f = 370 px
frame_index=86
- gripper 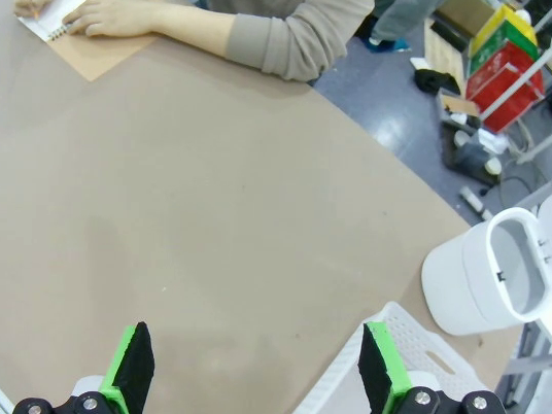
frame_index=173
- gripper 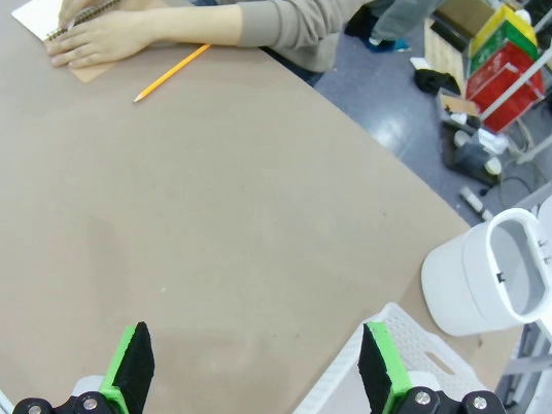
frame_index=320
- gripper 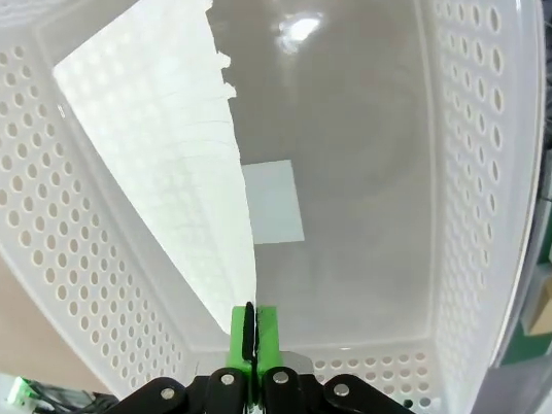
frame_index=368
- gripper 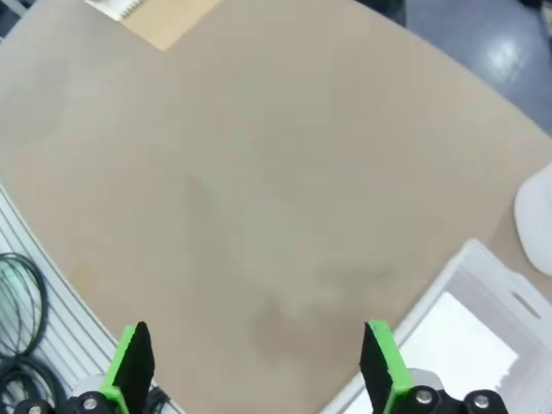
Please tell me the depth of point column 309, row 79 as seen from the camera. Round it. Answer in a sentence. From where the picture was taken, point column 309, row 79 is about 49 centimetres away.
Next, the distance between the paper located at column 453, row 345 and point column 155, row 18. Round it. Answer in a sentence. Taking depth into account, the paper located at column 453, row 345 and point column 155, row 18 are 65 centimetres apart.
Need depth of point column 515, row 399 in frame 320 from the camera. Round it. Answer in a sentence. Point column 515, row 399 in frame 320 has a depth from the camera of 163 centimetres.
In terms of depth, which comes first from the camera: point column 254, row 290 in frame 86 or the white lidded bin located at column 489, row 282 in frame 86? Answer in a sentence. Measured from the camera, the closer of point column 254, row 290 in frame 86 and the white lidded bin located at column 489, row 282 in frame 86 is the white lidded bin located at column 489, row 282 in frame 86.
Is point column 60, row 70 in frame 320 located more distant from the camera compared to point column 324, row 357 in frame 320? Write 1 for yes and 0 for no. 0
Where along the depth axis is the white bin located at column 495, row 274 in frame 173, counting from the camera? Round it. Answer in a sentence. The camera depth at the white bin located at column 495, row 274 in frame 173 is 35 centimetres.
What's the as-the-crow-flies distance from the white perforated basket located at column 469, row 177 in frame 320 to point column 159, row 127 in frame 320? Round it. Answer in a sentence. Taking depth into account, the white perforated basket located at column 469, row 177 in frame 320 and point column 159, row 127 in frame 320 are 14 centimetres apart.
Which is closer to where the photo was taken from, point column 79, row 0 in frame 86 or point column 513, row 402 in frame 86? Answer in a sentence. Checking point column 79, row 0 in frame 86 against point column 513, row 402 in frame 86, the one with less depth is point column 79, row 0 in frame 86.
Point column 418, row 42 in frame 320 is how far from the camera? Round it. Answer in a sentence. Point column 418, row 42 in frame 320 has a depth from the camera of 14 centimetres.
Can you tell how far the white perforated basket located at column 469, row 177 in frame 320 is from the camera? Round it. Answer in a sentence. From the lens, the white perforated basket located at column 469, row 177 in frame 320 is about 14 centimetres away.
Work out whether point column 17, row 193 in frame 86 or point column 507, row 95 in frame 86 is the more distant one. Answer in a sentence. Of point column 17, row 193 in frame 86 and point column 507, row 95 in frame 86, the more distant from the viewpoint is point column 507, row 95 in frame 86.
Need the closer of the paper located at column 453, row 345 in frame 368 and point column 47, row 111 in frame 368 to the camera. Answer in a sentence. Between the paper located at column 453, row 345 in frame 368 and point column 47, row 111 in frame 368, the one more in the foreground is the paper located at column 453, row 345 in frame 368.
